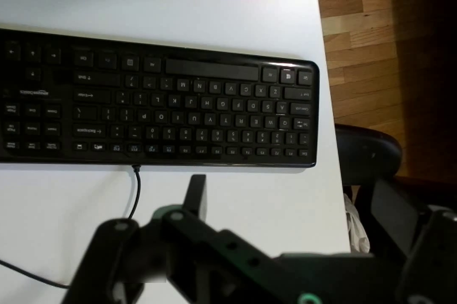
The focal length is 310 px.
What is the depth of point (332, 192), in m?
0.440
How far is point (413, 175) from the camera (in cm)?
139.3
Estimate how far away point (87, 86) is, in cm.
33.8
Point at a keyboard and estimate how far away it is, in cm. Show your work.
Pixel: (70, 99)
Edges: (135, 164), (138, 43)
Apparent size = sqrt((138 - 135)**2 + (164 - 43)**2) = 121 px
Physical size ~ 13.7 cm
Distance from the camera = focal length * physical size / apparent size = 310 * 13.7 / 121 = 35.1 cm
